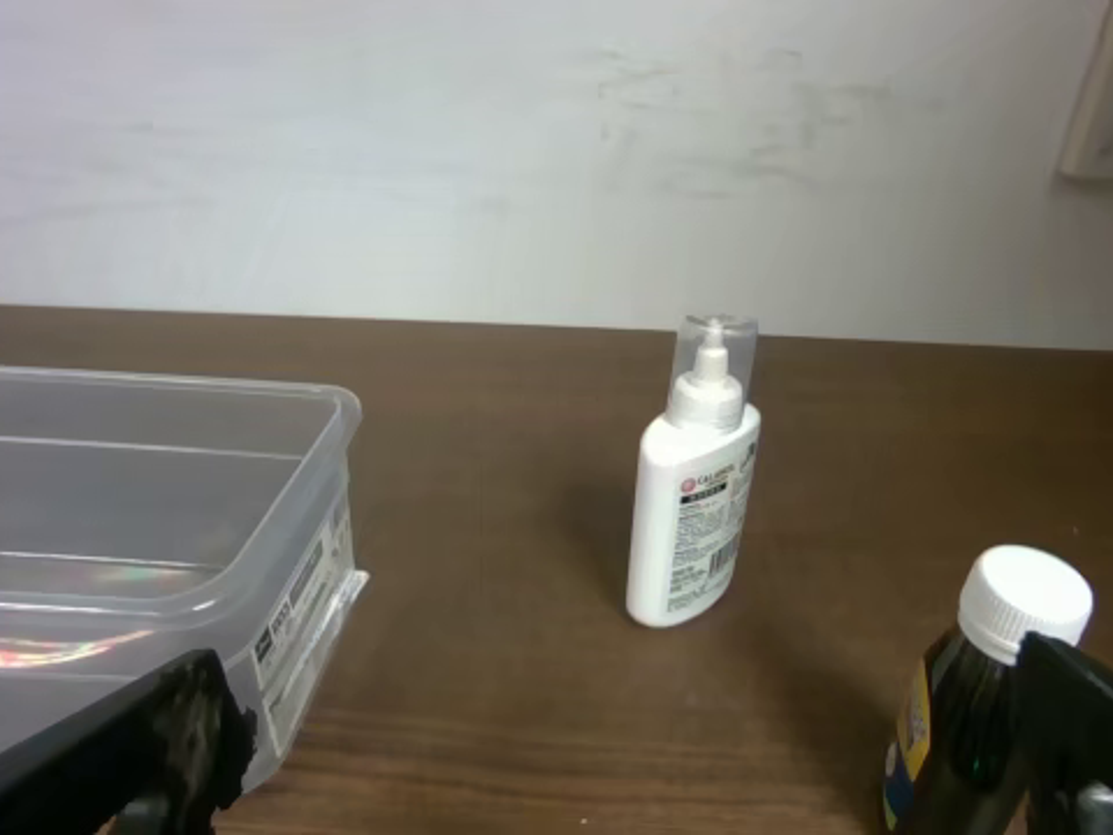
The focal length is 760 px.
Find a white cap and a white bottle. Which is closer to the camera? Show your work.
White cap: at (1028, 594), depth ≈ 20.0 cm
White bottle: at (699, 444), depth ≈ 29.0 cm
Comparison: 20.0 < 29.0
Answer: white cap
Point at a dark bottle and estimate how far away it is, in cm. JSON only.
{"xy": [956, 768], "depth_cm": 21.9}
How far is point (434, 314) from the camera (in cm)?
62.7
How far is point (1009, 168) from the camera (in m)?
0.562
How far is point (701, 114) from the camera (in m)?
0.549
